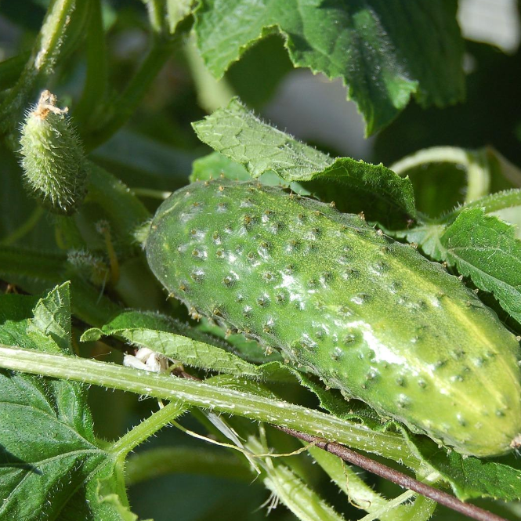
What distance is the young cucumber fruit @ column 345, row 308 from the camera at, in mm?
242 mm

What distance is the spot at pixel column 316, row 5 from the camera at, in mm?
305 mm

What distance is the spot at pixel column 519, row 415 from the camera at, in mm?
228 mm

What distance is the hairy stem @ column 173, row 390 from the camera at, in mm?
253 mm

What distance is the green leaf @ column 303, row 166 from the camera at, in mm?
267 mm

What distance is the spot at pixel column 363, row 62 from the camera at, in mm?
309 mm

